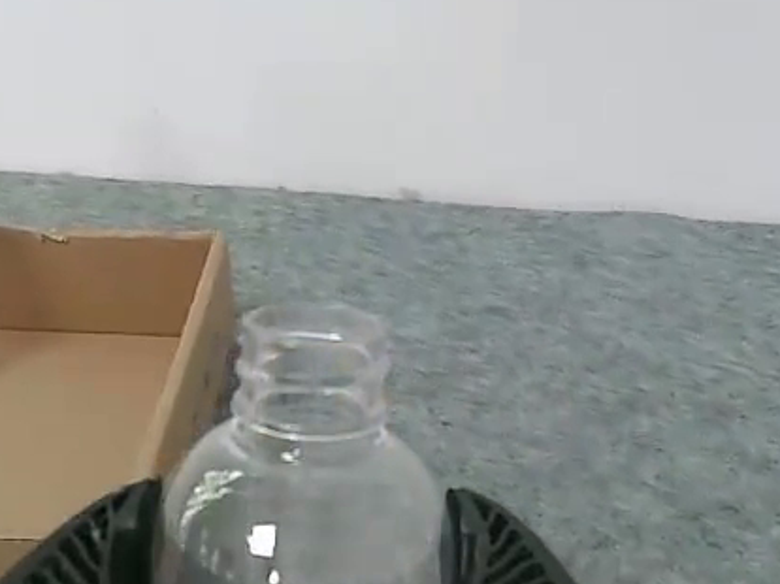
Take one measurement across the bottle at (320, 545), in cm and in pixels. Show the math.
True span ≈ 3.9 cm
Opposite edges: (159, 545), (438, 545)
Apparent span = 438 − 159 = 279 px
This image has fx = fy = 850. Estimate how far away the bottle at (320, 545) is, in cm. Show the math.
Distance from the camera = focal length × true span / apparent span = 850 × 3.9 / 279 = 11.9 cm
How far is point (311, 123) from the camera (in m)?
0.447
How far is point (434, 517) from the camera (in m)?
0.121
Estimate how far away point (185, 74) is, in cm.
44.3
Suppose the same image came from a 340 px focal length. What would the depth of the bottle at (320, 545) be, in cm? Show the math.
Distance from the camera = focal length × true span / apparent span = 340 × 3.9 / 279 = 4.8 cm
